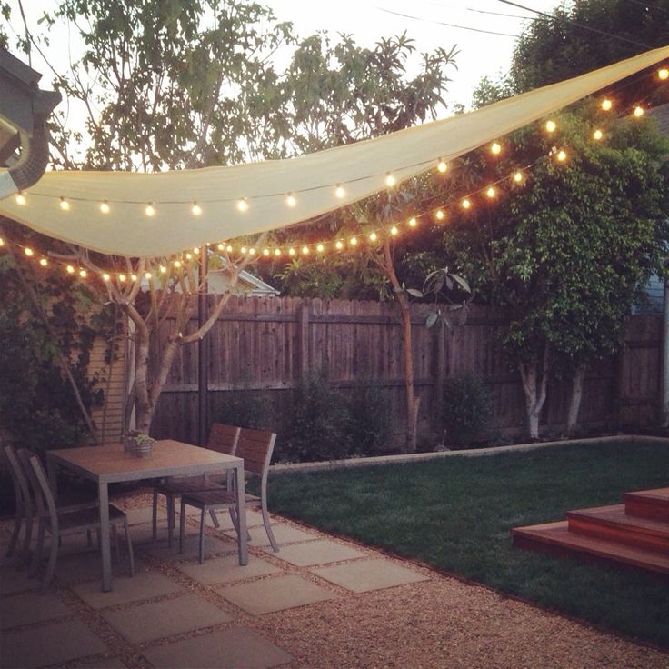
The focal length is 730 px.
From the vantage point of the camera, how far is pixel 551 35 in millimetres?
19344

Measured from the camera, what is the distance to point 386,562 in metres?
4.55

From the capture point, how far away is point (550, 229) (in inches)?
347

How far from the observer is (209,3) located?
625 centimetres

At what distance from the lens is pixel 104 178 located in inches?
165

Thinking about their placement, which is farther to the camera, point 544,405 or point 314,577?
point 544,405

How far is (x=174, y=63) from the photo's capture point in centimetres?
625

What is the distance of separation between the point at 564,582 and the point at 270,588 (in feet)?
5.40

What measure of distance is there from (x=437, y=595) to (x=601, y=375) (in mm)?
7701

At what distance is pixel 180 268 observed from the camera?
254 inches

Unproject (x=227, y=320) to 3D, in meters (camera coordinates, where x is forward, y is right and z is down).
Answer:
(7.90, -1.16, -0.15)

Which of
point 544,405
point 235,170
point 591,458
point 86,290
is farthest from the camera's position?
point 544,405

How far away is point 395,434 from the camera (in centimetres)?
901

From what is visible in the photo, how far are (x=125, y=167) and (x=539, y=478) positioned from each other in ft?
16.0

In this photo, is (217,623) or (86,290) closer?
(217,623)

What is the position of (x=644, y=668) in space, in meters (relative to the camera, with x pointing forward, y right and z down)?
(3.03, 1.29, 1.39)

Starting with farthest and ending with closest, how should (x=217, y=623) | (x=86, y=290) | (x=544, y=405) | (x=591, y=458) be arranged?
(x=544, y=405) → (x=591, y=458) → (x=86, y=290) → (x=217, y=623)

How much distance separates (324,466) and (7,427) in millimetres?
3083

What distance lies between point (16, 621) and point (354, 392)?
5.42 metres

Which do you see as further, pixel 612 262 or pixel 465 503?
pixel 612 262

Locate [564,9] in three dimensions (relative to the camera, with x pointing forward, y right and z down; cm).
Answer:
(2062, 653, -920)

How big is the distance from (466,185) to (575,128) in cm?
145

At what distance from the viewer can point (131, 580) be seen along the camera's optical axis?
423 centimetres
